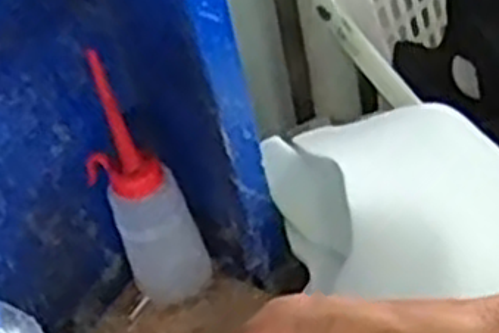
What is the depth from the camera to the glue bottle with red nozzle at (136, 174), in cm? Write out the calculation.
Edges: (85, 50), (199, 293)
True size across the view ≈ 17.2 cm
Size in pixels = √((199 − 85)² + (293 − 50)²) = 268 px
Focal length ≈ 950 px
Distance = focal length × true size / size in pixels = 950 × 17.2 / 268 = 61.0 cm
